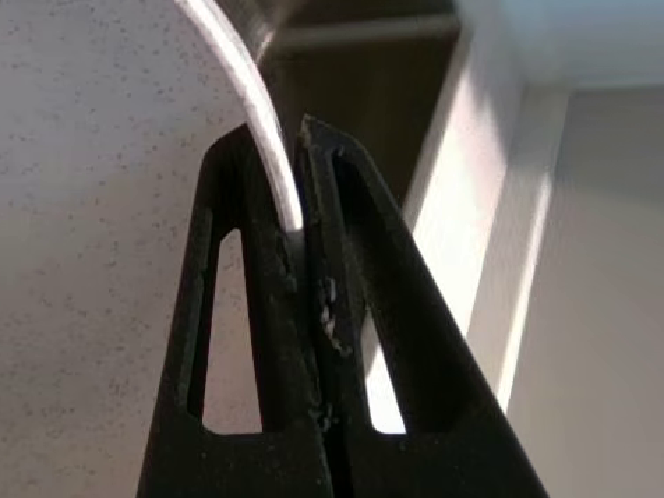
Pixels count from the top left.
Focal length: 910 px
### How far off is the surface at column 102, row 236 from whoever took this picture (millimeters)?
About 160 mm

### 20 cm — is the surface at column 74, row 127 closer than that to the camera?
Yes

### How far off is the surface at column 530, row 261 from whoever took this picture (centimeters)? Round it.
About 83 cm

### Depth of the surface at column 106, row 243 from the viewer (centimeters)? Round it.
About 16 cm

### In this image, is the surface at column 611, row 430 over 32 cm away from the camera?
Yes

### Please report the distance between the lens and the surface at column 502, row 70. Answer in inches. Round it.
About 37 in

